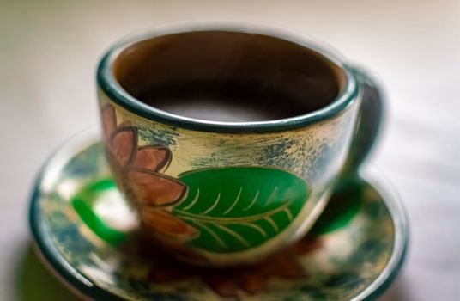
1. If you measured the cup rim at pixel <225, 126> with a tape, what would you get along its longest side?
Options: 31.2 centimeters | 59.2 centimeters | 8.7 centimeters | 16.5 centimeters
8.7 centimeters
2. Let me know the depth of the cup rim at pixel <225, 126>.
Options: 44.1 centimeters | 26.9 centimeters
26.9 centimeters
